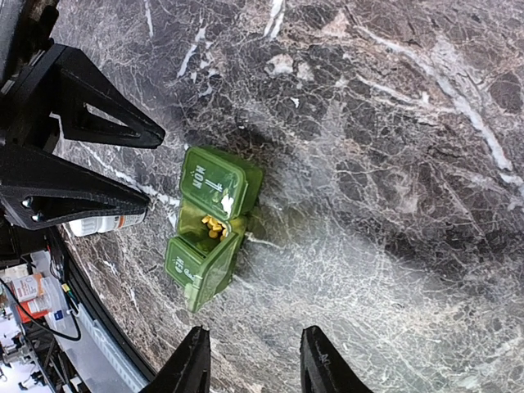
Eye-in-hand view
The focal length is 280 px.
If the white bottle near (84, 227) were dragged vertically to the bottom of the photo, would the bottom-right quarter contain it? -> no
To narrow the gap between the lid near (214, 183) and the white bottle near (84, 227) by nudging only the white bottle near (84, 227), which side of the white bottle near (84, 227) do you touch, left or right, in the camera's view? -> left
